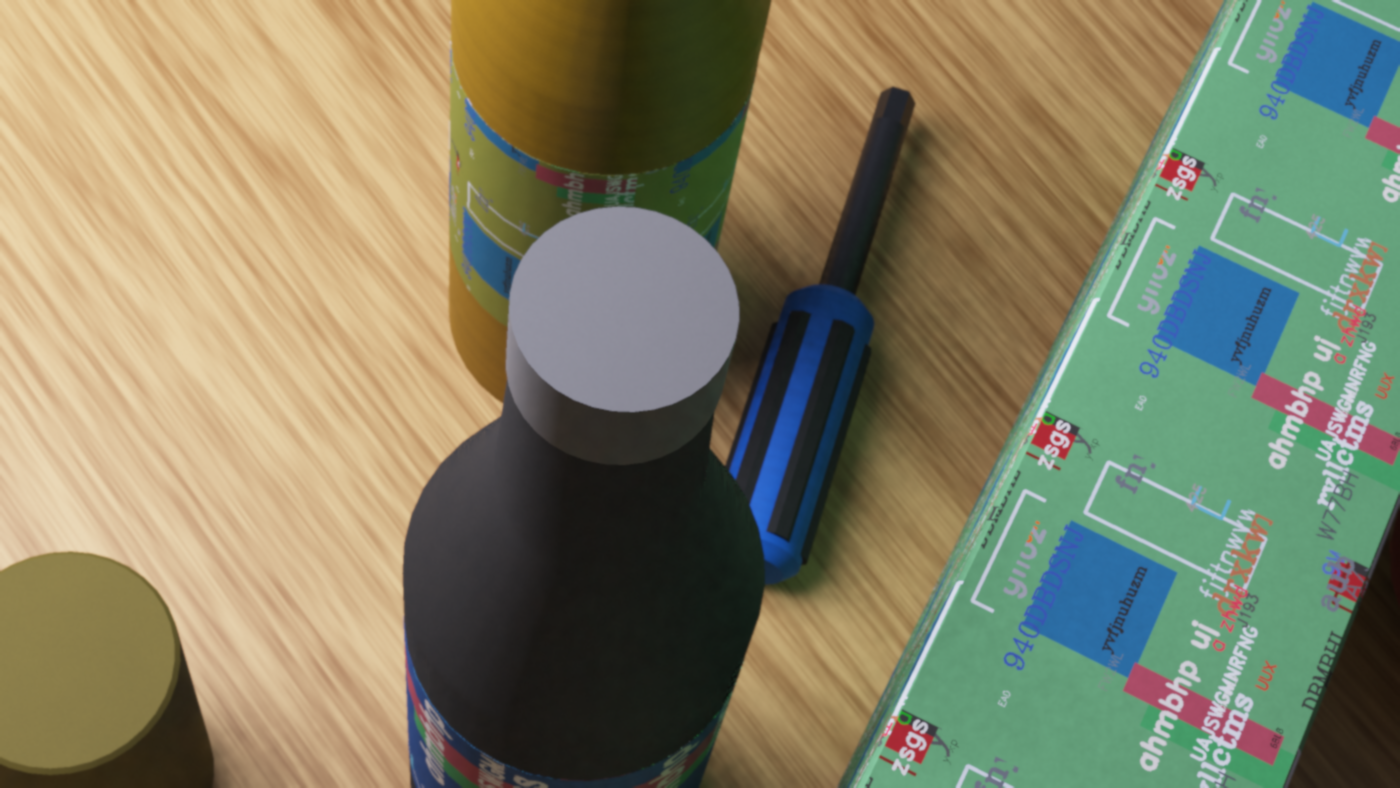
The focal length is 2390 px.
- How far do you reckon the bottle @ <588, 530> is from the screwdriver @ <816, 366>? Roughly is fine.
- 21 cm
- Tell me the distance from the viewpoint to point <92, 501>. Roughly is fine.
- 54 cm
- The bottle @ <588, 530> is how far from the camera? Roughly is fine.
- 34 cm
- What's the camera's distance to the screwdriver @ <816, 366>? Roughly is fine.
- 54 cm
- Report the depth value at point <117, 655>. Roughly is fine.
- 44 cm
- Estimate the true distance between point <92, 501> and point <382, 173>. Roughly is fine.
- 11 cm
